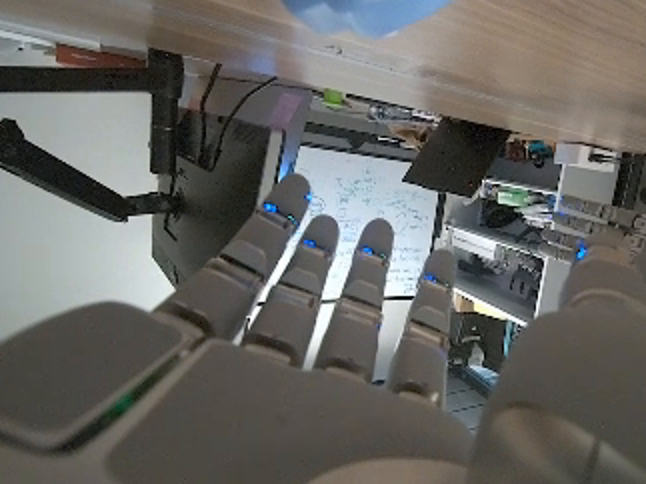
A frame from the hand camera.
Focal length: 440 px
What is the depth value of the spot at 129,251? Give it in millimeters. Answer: 2424 millimeters
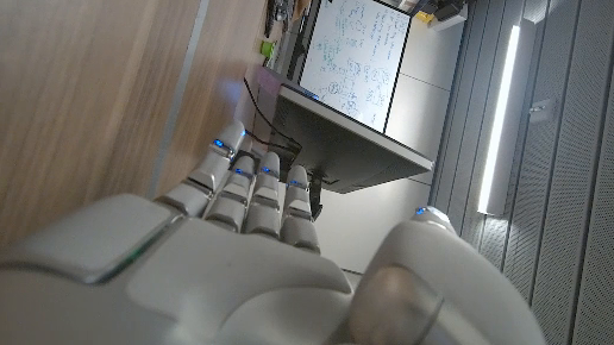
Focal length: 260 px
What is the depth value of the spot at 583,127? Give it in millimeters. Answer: 1322 millimeters
